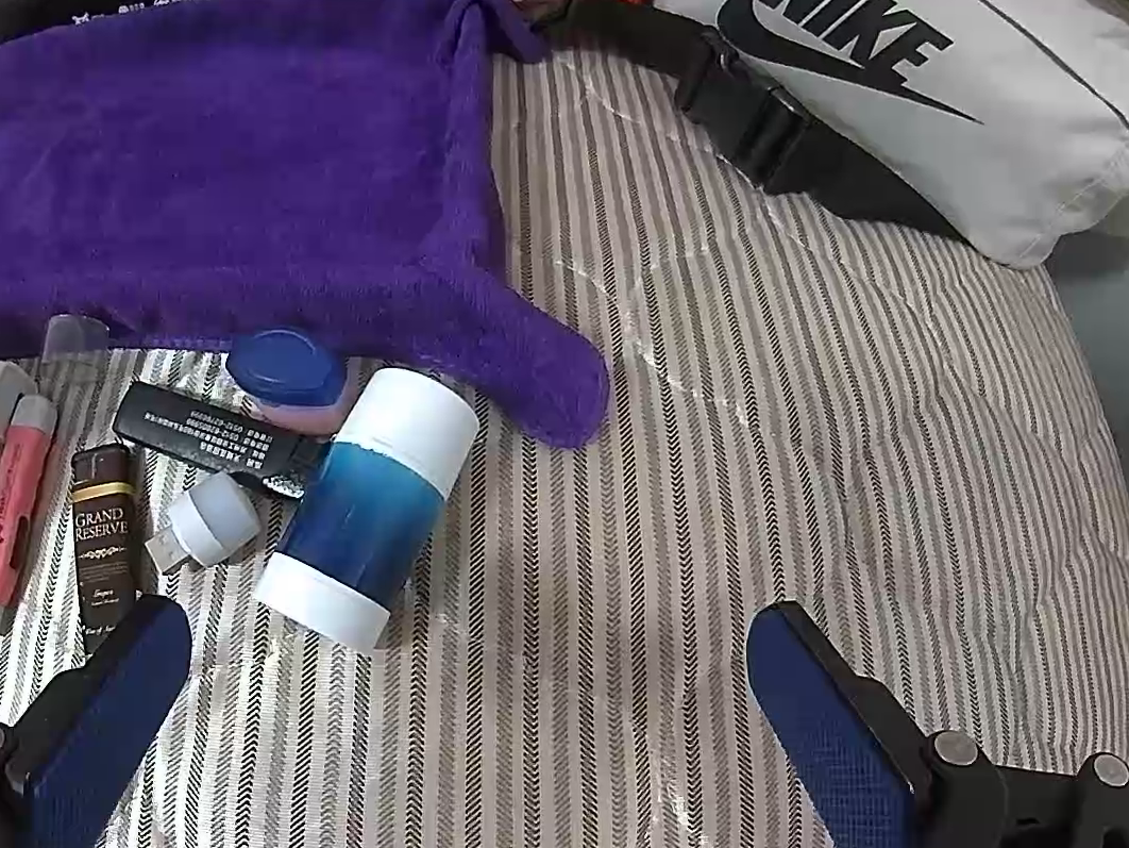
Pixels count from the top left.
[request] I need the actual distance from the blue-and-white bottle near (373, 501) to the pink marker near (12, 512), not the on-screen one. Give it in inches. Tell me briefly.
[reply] Straight-line distance, the blue-and-white bottle near (373, 501) to the pink marker near (12, 512): 5.3 inches.
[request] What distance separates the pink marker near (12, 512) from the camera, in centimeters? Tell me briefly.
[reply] The depth of the pink marker near (12, 512) is 18.3 centimeters.
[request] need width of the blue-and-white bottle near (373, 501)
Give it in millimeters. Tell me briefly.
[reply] Edge to edge, the blue-and-white bottle near (373, 501) spans 35 millimeters.
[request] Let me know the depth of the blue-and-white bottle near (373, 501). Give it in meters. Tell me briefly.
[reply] The distance between the lens and the blue-and-white bottle near (373, 501) is 0.167 meters.
